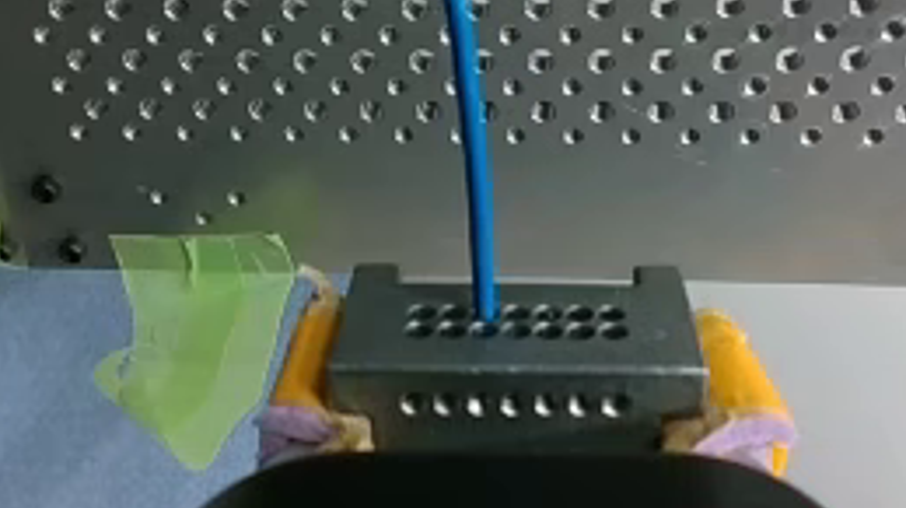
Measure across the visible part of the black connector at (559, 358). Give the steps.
True size ≈ 4.0 cm
Edges: (330, 356), (701, 360)
Size in the image = √((701 - 330)² + (360 - 356)²) = 371 px
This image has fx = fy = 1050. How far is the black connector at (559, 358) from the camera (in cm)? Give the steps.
Distance = focal length × true size / size in the image = 1050 × 4.0 / 371 = 11.3 cm
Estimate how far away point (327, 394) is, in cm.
11.5
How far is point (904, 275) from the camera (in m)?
0.391
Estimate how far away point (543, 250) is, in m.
0.401
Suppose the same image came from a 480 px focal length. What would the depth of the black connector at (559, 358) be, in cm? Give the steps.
Distance = focal length × true size / size in the image = 480 × 4.0 / 371 = 5.2 cm
